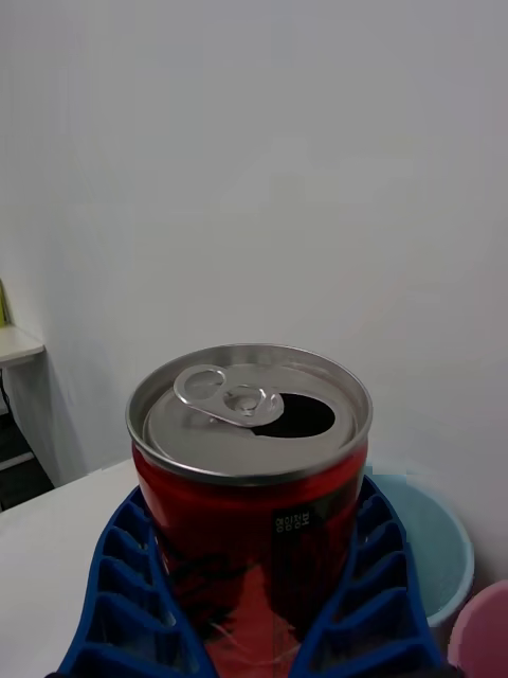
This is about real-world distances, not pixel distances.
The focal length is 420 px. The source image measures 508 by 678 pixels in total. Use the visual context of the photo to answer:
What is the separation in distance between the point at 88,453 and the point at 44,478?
124.5cm

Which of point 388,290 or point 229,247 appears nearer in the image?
point 388,290

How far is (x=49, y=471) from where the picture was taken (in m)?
2.134

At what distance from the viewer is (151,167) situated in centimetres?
57.5

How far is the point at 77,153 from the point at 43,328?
77.8 cm

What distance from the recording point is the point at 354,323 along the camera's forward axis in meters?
0.360

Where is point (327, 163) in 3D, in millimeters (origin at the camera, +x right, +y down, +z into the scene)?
(64, -147, 342)

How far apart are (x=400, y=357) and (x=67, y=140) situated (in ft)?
2.606

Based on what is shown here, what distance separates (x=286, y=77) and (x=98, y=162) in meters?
0.469

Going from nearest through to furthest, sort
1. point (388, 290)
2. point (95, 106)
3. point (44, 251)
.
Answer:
point (388, 290), point (95, 106), point (44, 251)

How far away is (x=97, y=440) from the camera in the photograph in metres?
1.167

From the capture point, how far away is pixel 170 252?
58.7 centimetres

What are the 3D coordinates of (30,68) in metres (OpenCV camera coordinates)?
(-0.470, -0.587, 0.880)

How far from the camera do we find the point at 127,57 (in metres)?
0.559

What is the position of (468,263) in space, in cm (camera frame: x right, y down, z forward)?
(14.4, -5.2, 27.1)

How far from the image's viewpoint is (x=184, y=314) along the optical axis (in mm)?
598

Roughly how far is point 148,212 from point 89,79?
0.884 feet

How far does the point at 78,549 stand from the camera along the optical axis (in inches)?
24.37

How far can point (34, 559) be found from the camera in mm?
606

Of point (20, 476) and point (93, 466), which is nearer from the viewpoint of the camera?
point (93, 466)

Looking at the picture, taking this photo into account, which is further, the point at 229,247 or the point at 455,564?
the point at 229,247

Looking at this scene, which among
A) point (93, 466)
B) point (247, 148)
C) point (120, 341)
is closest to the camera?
point (247, 148)

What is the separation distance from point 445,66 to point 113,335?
0.738 metres
